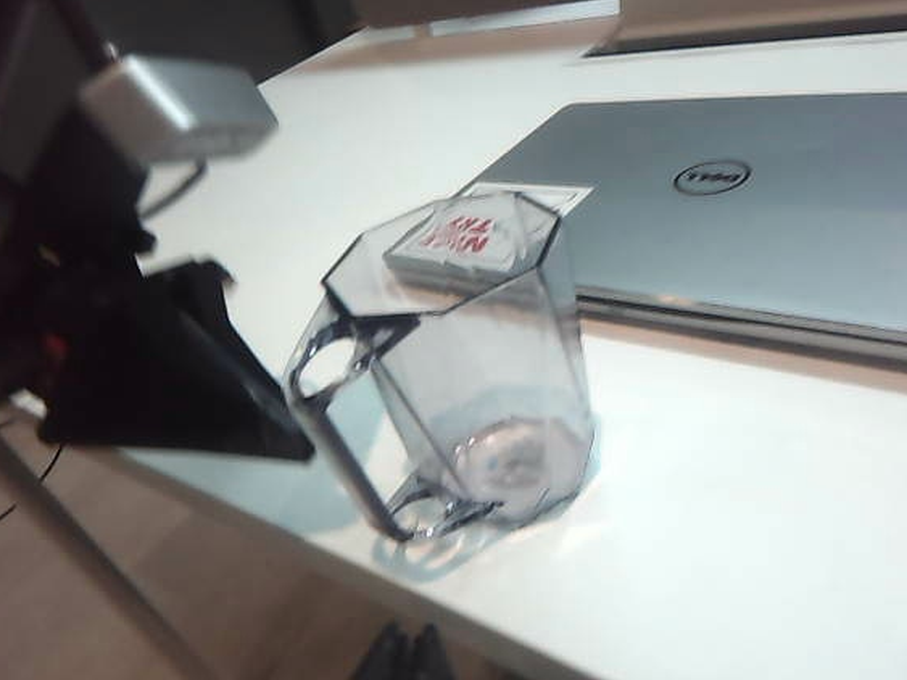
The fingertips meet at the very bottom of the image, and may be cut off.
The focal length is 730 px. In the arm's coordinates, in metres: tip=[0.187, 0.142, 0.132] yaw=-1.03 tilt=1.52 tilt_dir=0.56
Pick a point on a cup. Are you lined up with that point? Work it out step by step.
Cup: at (464, 373)
Where the gripper would land if it went straight down: below the picture
Error right in the picture ≈ -0.010 m
Error up in the picture ≈ 0.127 m
Picture right, in the arm's axes = (cos(yaw), sin(yaw)) = (cos(-1.03), sin(-1.03)) = (0.515, -0.857)
Picture up, in the arm's axes = (-sin(yaw), cos(yaw)) = (0.857, 0.515)
Move = error right · picture right + error up · picture up = -0.010 · (0.515, -0.857) + 0.127 · (0.857, 0.515) = (0.104, 0.074) m
Goal = tip + move = (0.187, 0.142) + (0.104, 0.074) = (0.291, 0.216) m
Length of the move = √(0.104² + 0.074²) = 0.128 m
Lined up (within 0.02 m)? 0.128 ≥ 0.02, so no
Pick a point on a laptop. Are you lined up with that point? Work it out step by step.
Laptop: at (795, 210)
Where the gripper would land if it went straight down: below the picture
Error right in the picture ≈ 0.136 m
Error up in the picture ≈ 0.280 m
Picture right, in the arm's axes = (cos(yaw), sin(yaw)) = (cos(-1.03), sin(-1.03)) = (0.515, -0.857)
Picture up, in the arm's axes = (-sin(yaw), cos(yaw)) = (0.857, 0.515)
Move = error right · picture right + error up · picture up = 0.136 · (0.515, -0.857) + 0.280 · (0.857, 0.515) = (0.310, 0.028) m
Goal = tip + move = (0.187, 0.142) + (0.310, 0.028) = (0.497, 0.170) m
Length of the move = √(0.310² + 0.028²) = 0.311 m
Lined up (within 0.02 m)? 0.311 ≥ 0.02, so no
